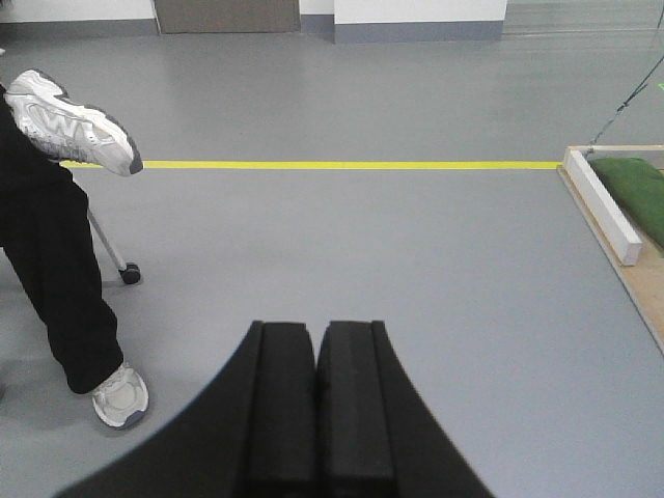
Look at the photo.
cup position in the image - No cup visible.
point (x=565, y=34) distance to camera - 301 cm.
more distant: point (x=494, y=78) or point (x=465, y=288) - Point (x=494, y=78).
